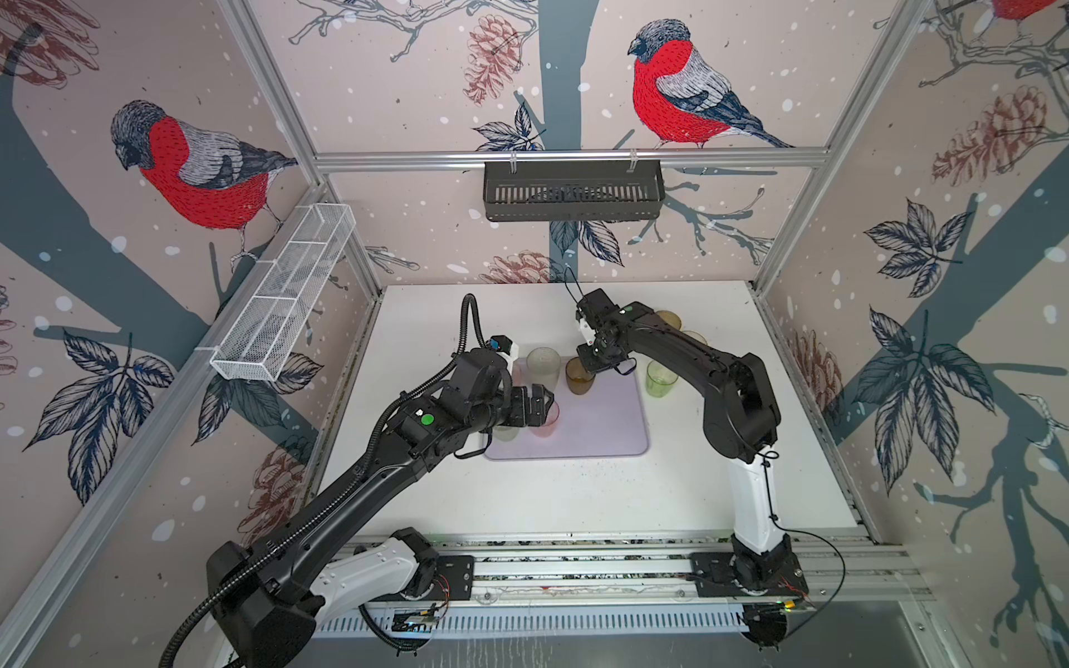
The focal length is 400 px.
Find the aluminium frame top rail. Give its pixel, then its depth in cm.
(321, 155), 93.7 cm
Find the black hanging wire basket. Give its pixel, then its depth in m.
(511, 193), 0.947 m
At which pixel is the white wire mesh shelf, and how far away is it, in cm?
(256, 345), 71.0 cm
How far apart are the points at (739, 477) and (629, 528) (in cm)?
30.4
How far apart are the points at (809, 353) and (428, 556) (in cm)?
99.9
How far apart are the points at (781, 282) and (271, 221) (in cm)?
130.0
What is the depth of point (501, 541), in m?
0.809
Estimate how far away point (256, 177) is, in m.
0.799
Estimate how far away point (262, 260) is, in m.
0.781
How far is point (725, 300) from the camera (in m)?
1.187
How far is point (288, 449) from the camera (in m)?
0.875
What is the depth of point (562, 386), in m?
0.999
